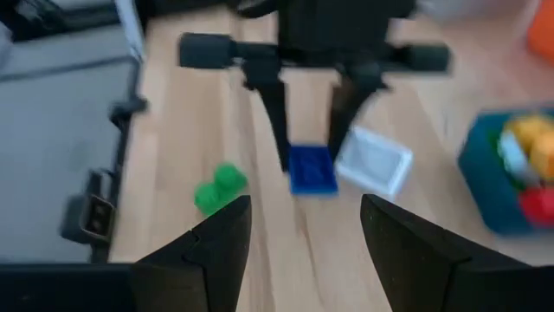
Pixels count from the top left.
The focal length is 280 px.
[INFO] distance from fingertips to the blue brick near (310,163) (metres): 0.118
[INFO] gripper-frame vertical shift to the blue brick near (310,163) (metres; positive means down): 0.027
